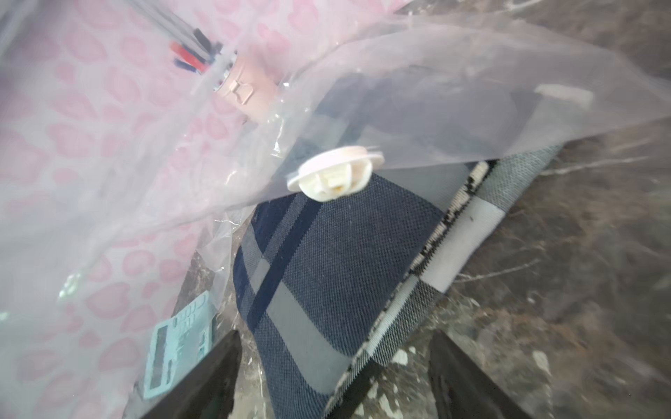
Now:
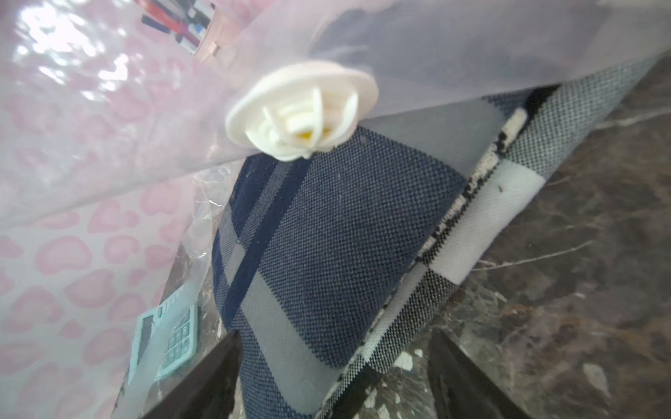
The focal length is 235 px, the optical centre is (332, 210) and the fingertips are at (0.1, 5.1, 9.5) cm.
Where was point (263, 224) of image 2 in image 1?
[286, 243]
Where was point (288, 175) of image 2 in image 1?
[307, 203]
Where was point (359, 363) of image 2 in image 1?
[364, 357]
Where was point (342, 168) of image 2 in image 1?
[352, 200]
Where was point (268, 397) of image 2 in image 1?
[293, 382]
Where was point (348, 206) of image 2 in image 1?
[357, 230]
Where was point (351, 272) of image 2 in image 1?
[360, 281]
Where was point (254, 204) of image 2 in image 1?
[276, 226]
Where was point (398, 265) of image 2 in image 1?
[396, 275]
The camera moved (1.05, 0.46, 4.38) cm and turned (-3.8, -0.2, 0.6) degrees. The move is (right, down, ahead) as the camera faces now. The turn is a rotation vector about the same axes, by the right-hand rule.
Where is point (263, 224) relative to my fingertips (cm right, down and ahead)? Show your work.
Same point in image 1: (286, 243)
Lens distortion: small
Without the rotation = (286, 243) rotated by (3.8, 0.2, -0.6) degrees = (287, 228)
Disparity in x = 287 - 263 = 24 px
Pixels from centre = 287 - 332 = -45 px
Depth = (focal length × move right - pixels from centre × move ahead) / disparity = (235 × 1.05 - (-45) × 4.38) / 24 = (246.75 - (-197.1)) / 24 = 443.85 / 24 = 18.5 cm
Right of the camera = (x - centre x) × depth / focal length = (263 - 332) × 18.5 / 235 = -5.4 cm
Down from the camera = (y - centre y) × depth / focal length = (224 - 210) × 18.5 / 235 = 1.1 cm
From the fingertips = (right, down, depth) - fingertips = (-5.4, 1.1, 18.5) - (0.1, 5.1, 9.5) = (-5.5, -4.0, 9.0) cm
Between the fingers? no
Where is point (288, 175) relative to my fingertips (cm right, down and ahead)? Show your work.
Same point in image 1: (307, 203)
Lens distortion: small
Without the rotation = (307, 203) rotated by (3.8, 0.2, -0.6) degrees = (308, 188)
Disparity in x = 308 - 288 = 20 px
Pixels from centre = 308 - 332 = -24 px
Depth = (focal length × move right - pixels from centre × move ahead) / disparity = (235 × 1.05 - (-24) × 4.38) / 20 = (246.75 - (-105.12)) / 20 = 351.87 / 20 = 17.6 cm
Right of the camera ≈ -3.3 cm
Down from the camera ≈ -2.4 cm
From the fingertips = (right, down, depth) - fingertips = (-3.3, -2.4, 17.6) - (0.1, 5.1, 9.5) = (-3.4, -7.5, 8.1) cm
Between the fingers? no
